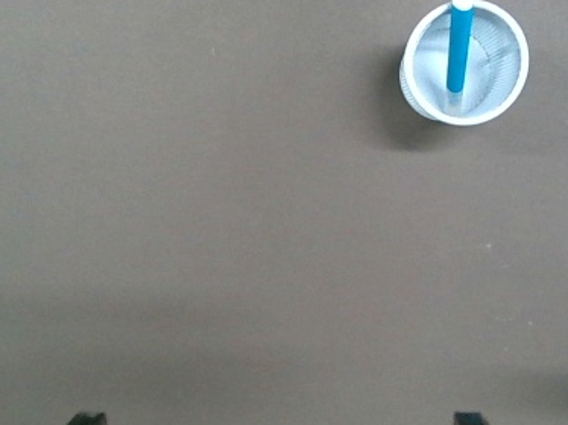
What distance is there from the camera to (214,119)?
0.545 metres

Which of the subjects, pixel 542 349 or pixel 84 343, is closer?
pixel 542 349

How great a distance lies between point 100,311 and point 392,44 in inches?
14.78

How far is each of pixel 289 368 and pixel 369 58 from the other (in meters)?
0.302

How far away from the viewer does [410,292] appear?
55.1cm

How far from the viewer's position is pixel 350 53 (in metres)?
0.525

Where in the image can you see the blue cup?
(474, 64)

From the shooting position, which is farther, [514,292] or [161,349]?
[161,349]

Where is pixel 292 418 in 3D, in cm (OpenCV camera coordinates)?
(0.9, 20.5, 58.0)

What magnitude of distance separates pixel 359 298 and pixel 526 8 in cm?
30.0

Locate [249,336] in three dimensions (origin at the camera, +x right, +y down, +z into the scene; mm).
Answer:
(-33, 121, 572)

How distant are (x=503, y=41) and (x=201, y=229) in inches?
12.20

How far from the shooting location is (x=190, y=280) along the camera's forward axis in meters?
0.569

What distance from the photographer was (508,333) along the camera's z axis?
1.799ft

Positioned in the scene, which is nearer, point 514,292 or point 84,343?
point 514,292

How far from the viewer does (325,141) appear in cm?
53.8

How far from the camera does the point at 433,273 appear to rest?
54.7 cm

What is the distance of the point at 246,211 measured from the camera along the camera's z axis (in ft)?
1.819
